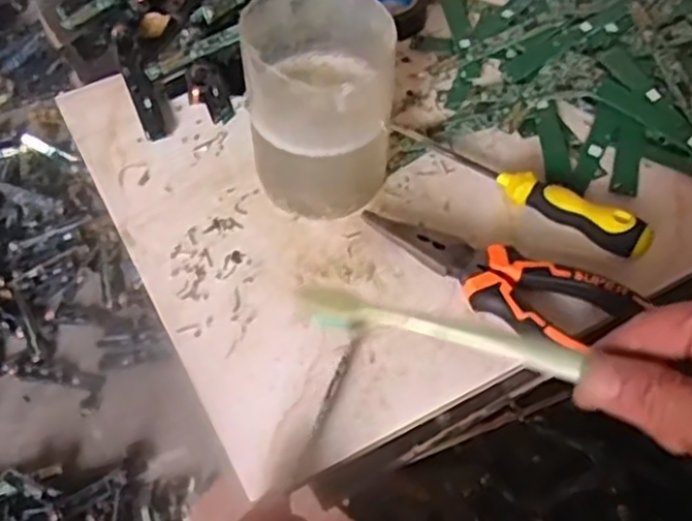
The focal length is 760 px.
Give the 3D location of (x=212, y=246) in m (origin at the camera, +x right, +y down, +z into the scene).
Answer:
(-0.073, -0.008, 0.411)

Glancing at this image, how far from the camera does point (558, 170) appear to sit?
17.21 inches

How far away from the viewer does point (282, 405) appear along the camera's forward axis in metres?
0.358

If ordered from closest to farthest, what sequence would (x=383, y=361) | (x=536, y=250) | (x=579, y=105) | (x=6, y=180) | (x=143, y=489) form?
(x=383, y=361) → (x=536, y=250) → (x=579, y=105) → (x=143, y=489) → (x=6, y=180)

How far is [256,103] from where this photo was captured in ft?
1.198

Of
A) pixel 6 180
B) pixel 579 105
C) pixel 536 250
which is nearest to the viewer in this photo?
pixel 536 250

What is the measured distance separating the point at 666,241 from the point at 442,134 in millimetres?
137

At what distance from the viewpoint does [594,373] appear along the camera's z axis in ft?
1.019

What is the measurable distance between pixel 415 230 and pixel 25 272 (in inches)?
24.75

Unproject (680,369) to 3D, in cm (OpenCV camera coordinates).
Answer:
(13.1, 4.3, 30.5)

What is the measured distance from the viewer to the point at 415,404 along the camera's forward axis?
14.46 inches

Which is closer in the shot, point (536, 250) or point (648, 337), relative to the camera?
point (648, 337)

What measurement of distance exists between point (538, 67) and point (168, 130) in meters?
0.231

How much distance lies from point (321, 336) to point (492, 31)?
0.808ft

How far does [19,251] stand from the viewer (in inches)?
35.25

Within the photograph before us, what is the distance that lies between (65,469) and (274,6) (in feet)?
1.905

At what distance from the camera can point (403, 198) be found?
43.6 cm

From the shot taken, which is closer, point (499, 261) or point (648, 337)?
point (648, 337)

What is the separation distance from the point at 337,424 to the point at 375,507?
44.7 centimetres

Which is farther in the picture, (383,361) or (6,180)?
(6,180)

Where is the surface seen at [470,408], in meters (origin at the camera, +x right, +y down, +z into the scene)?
(0.061, 0.073, 0.378)

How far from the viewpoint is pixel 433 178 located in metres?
0.443

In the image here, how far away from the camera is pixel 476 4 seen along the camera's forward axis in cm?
52.2
